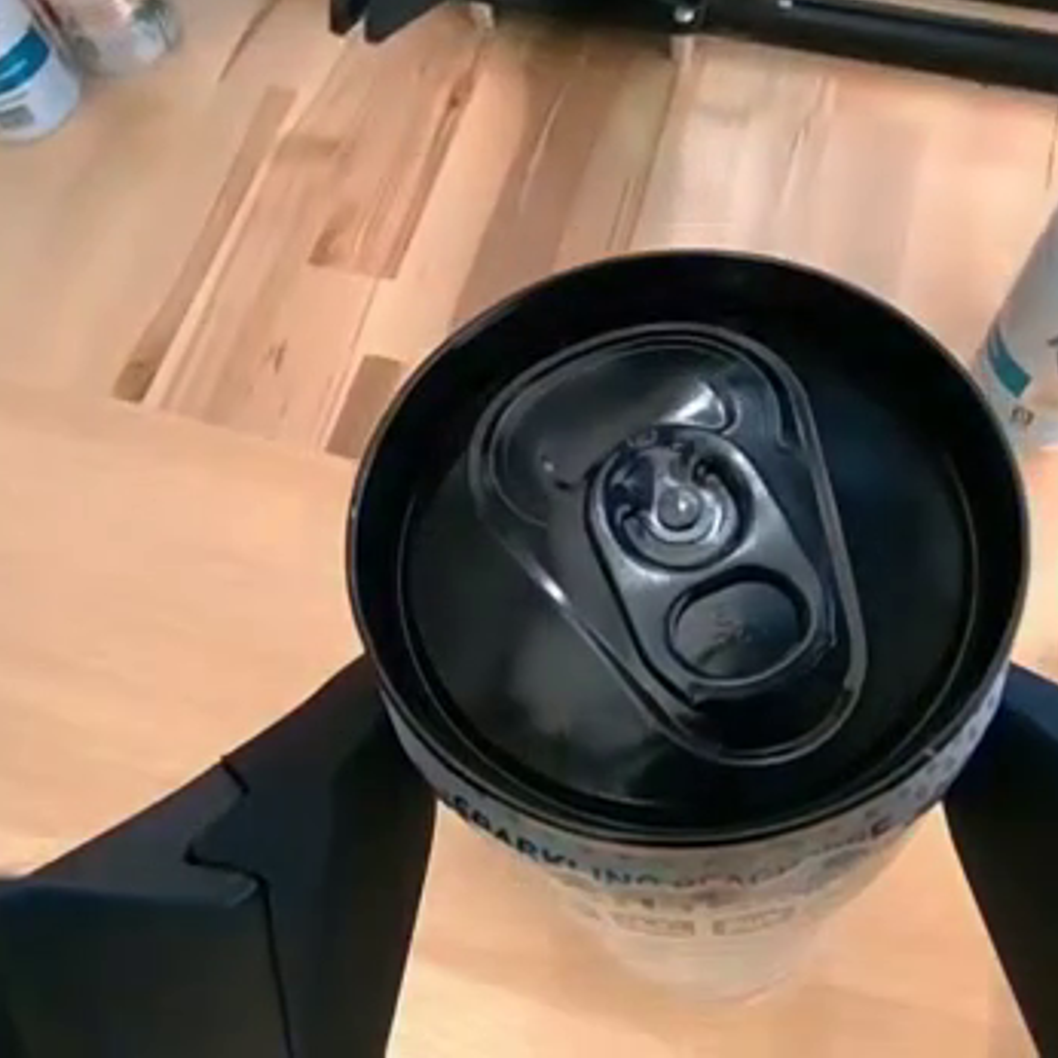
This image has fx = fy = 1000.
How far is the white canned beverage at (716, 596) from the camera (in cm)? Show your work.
Actual size ≈ 5.5 cm
Edges: (440, 348), (941, 798)
Size in pixels = √((941 − 440)² + (798 − 348)²) = 673 px
Distance = focal length × actual size ÷ size in pixels = 1000 × 5.5 ÷ 673 = 8.2 cm
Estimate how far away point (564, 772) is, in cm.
7.5
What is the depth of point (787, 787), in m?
0.07
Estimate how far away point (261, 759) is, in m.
0.07
